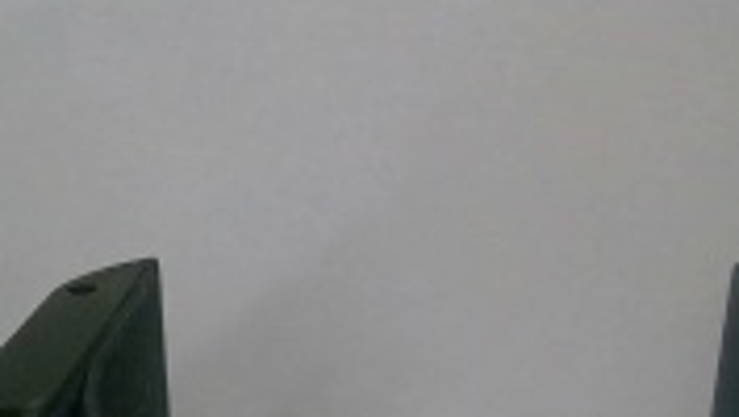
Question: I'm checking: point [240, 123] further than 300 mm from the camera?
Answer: No

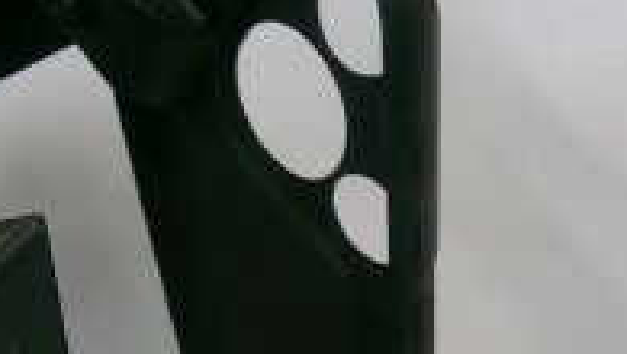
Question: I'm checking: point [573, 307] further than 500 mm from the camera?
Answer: No

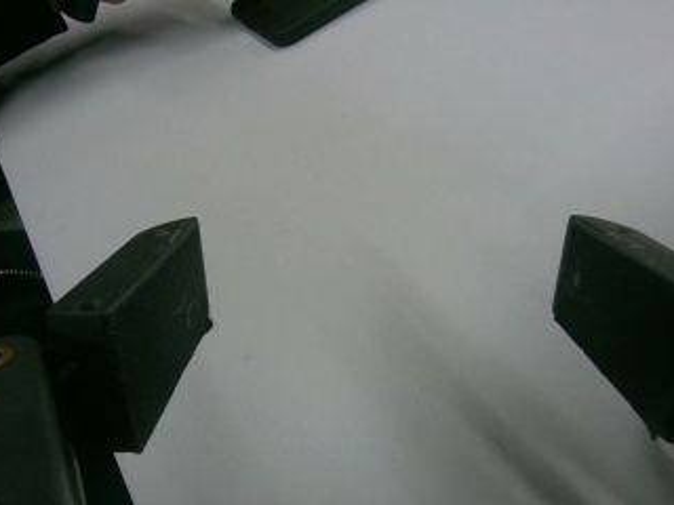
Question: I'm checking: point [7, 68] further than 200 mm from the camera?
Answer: Yes

